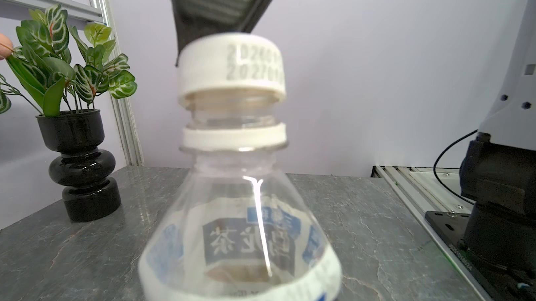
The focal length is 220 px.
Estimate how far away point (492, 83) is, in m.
0.47
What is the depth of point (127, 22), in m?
0.60
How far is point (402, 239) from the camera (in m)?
0.32
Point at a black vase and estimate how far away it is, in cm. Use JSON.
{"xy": [73, 135], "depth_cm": 35.8}
